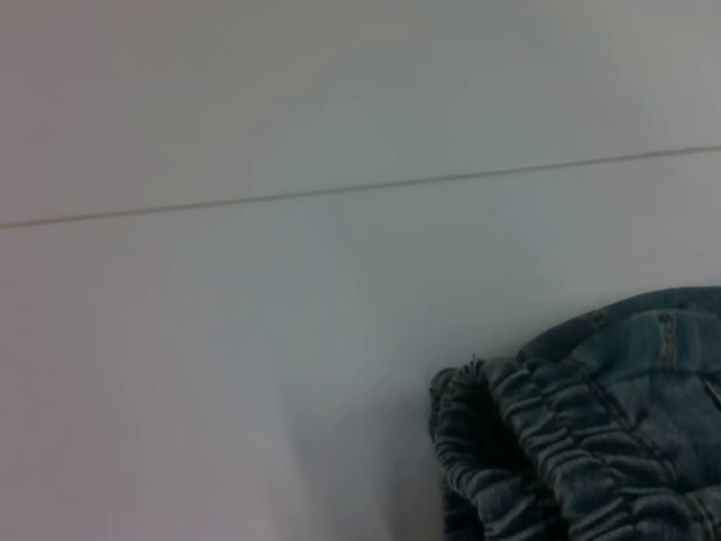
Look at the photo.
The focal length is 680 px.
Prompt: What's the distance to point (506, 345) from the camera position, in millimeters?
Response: 313

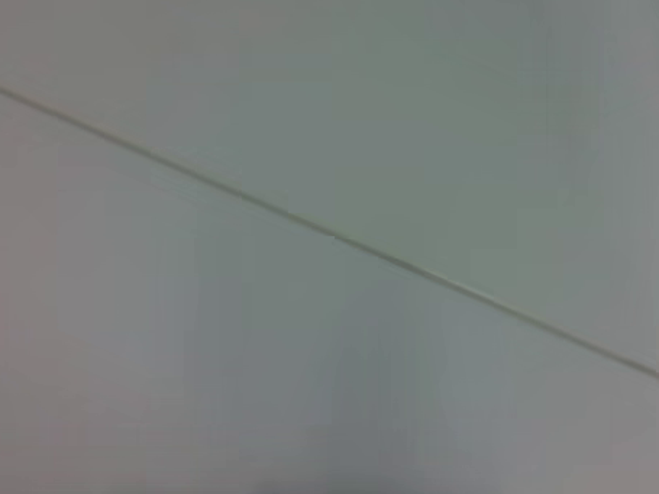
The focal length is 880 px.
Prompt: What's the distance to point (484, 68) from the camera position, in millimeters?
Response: 530

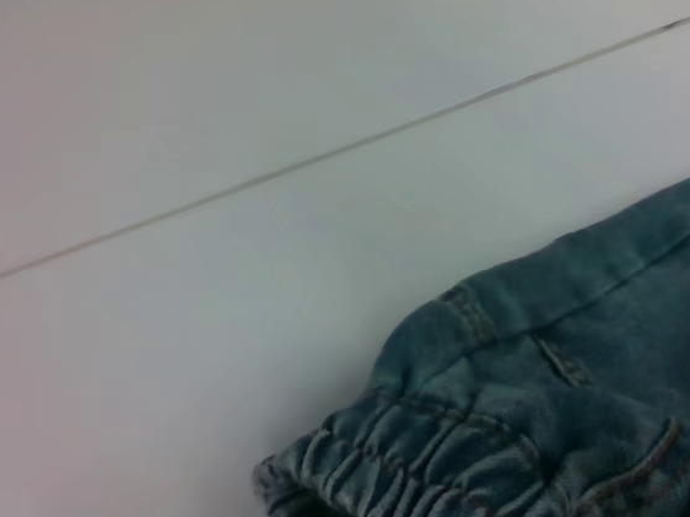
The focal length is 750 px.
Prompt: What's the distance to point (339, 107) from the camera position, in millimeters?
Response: 407

